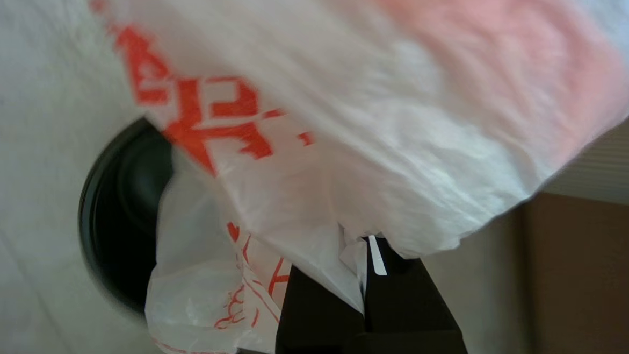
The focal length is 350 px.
I want to know how far point (27, 26) is from the camera.

That's 48.3 centimeters.

Looking at this photo, what's the depth of point (50, 350)?

Depth: 52.9 centimeters.

Tell me how far into the scene point (35, 124) sits, measured from the camera.

49.6 centimeters.

depth from camera for point (3, 190)

It's 48.3 centimeters away.

Give me the depth of point (88, 315).

I'd say 55.1 centimeters.

At what distance from the camera does point (145, 209) appear?

Approximately 57.0 centimeters.

